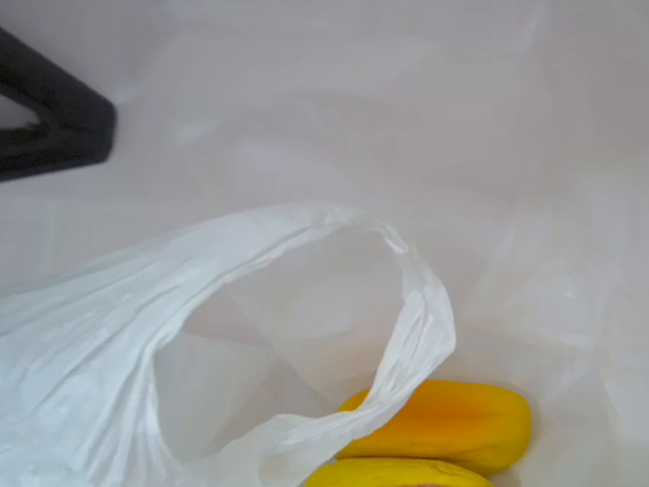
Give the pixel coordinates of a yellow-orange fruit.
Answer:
[447, 428]

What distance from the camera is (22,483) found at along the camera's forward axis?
11.5 centimetres

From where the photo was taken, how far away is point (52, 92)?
0.130m

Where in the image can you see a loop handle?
(301, 324)

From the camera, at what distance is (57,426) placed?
0.367 feet

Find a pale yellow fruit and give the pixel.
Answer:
(394, 479)

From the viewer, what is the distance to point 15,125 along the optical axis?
13.3 cm
